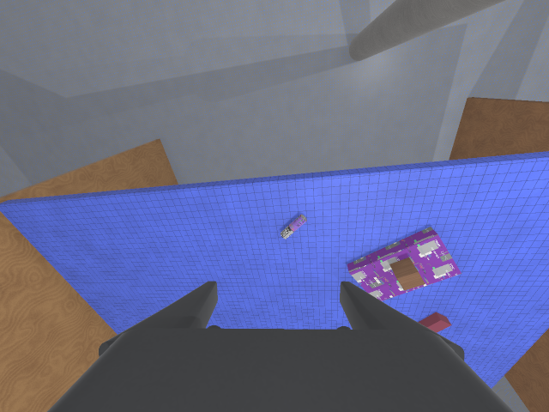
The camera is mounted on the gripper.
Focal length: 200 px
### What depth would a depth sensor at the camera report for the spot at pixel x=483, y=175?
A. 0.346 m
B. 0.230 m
A

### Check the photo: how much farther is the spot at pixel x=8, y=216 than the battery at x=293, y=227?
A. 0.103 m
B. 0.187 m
A

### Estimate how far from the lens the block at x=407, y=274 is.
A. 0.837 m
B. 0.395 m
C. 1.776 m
B

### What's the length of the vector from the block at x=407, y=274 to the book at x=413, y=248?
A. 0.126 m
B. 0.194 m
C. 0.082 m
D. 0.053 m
D

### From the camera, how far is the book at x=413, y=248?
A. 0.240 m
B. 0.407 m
B

